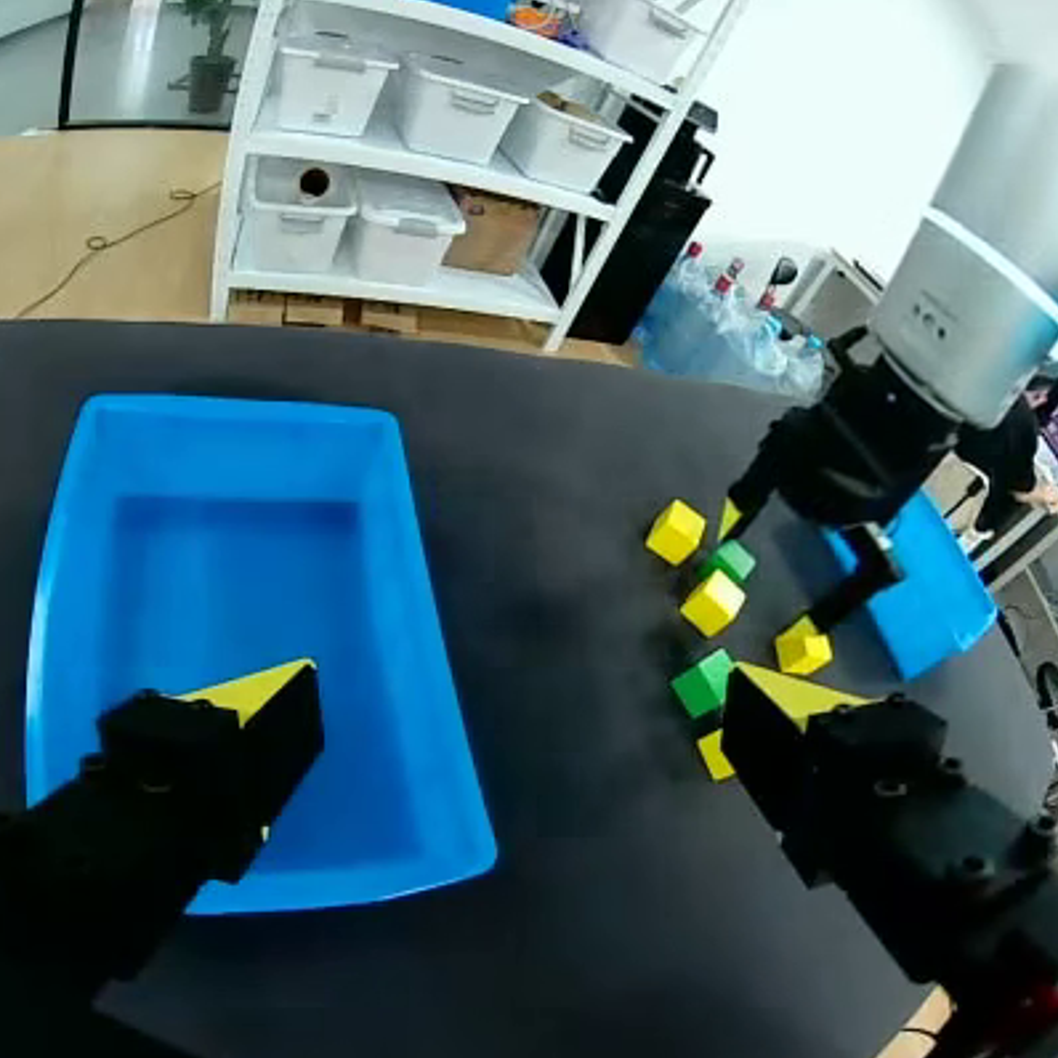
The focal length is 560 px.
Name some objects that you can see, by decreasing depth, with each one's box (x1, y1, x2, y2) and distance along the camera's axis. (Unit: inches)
- clear plastic water bottle: [633, 242, 707, 362], 78.7 in
- white storage shelf: [229, 245, 561, 324], 70.8 in
- white plastic storage box: [351, 173, 465, 287], 55.5 in
- white plastic storage box: [502, 93, 633, 194], 53.1 in
- white plastic storage box: [239, 157, 356, 274], 50.7 in
- white storage shelf: [247, 101, 614, 221], 46.9 in
- white plastic storage box: [399, 53, 529, 165], 46.7 in
- white plastic storage box: [274, 32, 399, 136], 41.3 in
- blue plastic tray: [827, 492, 997, 681], 15.5 in
- green cube: [702, 540, 755, 585], 15.5 in
- yellow cube: [646, 500, 704, 566], 15.4 in
- yellow cube: [774, 617, 832, 675], 14.3 in
- yellow cube: [681, 572, 744, 638], 14.1 in
- green cube: [673, 649, 734, 718], 12.3 in
- blue plastic tray: [24, 396, 497, 914], 10.5 in

